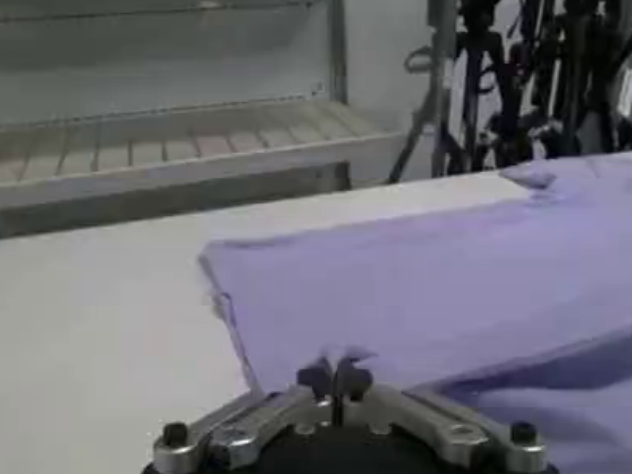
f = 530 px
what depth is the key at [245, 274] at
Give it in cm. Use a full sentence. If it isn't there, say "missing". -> missing
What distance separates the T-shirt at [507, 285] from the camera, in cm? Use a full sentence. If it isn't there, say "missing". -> The range from the camera to the T-shirt at [507, 285] is 37.4 cm.
